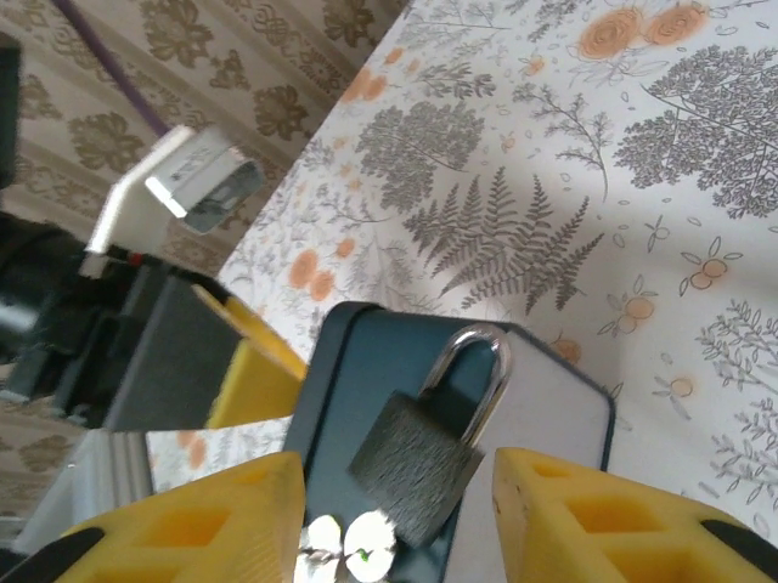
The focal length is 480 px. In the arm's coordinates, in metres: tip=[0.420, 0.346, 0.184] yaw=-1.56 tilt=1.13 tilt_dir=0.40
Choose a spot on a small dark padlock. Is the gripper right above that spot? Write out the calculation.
Small dark padlock: pixel (411, 464)
Going straight down, the gripper lands at: (636, 529)
Error right in the image: about -0.017 m
Error up in the image: about 0.008 m
Image right, in the arm's axes = (cos(yaw), sin(yaw)) = (cos(-1.56), sin(-1.56)) = (0.011, -1.000)
Image up, in the arm's axes = (-sin(yaw), cos(yaw)) = (1.000, 0.011)
Move = error right * image right + error up * image up = -0.017 * (0.011, -1.000) + 0.008 * (1.000, 0.011) = (0.008, 0.017) m
Target = tip + move = (0.420, 0.346) + (0.008, 0.017) = (0.428, 0.363) m
Length of the move = sqrt(0.008^2 + 0.017^2) = 0.019 m
Lined up (within 0.02 m)? 0.019 < 0.02, so yes
